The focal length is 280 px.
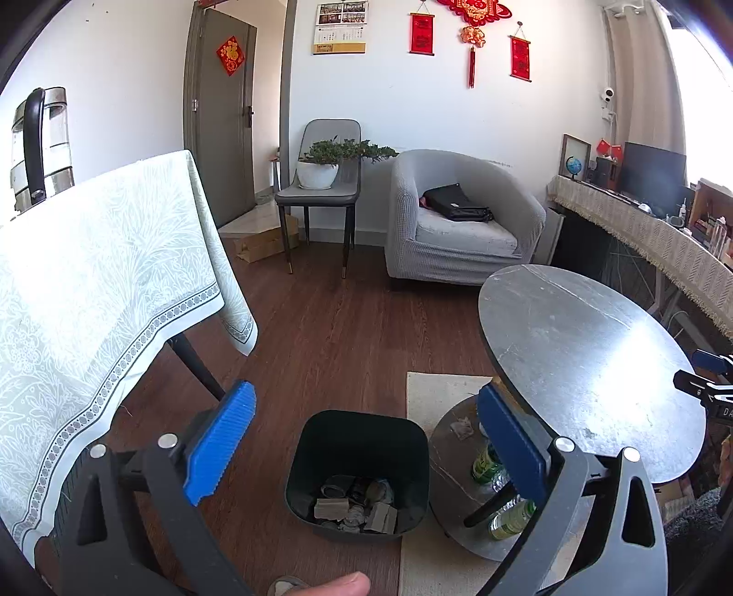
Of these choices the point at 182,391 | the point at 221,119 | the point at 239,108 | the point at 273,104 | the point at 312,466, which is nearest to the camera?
the point at 312,466

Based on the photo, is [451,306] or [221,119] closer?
[451,306]

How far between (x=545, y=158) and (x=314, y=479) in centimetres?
203.7

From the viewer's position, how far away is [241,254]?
167.6 centimetres

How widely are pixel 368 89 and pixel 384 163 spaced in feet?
1.609

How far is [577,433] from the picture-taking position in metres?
0.191

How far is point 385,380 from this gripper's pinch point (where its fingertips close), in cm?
82.3

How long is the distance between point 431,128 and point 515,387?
163.6 cm

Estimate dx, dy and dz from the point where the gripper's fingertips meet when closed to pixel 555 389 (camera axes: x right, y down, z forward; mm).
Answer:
(204, 56, 110)

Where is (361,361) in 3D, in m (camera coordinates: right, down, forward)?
(-0.010, 0.205, 0.991)

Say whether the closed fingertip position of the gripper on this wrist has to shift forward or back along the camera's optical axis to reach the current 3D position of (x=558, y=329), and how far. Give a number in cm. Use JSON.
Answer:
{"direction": "forward", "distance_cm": 19.6}

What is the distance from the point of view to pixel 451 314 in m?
1.248

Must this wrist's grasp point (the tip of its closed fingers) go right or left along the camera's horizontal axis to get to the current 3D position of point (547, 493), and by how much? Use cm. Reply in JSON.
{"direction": "right", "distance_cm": 5.2}

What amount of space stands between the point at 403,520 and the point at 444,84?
6.464ft

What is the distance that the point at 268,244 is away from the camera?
64.59 inches

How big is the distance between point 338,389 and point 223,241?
5.224 ft

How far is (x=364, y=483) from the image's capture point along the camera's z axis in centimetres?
58.3

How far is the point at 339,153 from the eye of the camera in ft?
3.865

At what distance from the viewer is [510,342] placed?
30.4 centimetres

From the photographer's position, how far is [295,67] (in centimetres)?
125.1

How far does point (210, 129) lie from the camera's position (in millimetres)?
1728

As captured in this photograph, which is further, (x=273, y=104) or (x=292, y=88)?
(x=273, y=104)

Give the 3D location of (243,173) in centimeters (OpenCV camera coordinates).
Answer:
(-116.4, -126.1, 233.3)

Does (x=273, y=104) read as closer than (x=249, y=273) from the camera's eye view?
No

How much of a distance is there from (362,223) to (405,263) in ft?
2.235

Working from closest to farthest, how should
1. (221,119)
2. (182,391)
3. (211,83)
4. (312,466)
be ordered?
(312,466) → (182,391) → (211,83) → (221,119)

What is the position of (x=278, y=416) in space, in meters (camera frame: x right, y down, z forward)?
(-0.257, 0.339, 0.774)
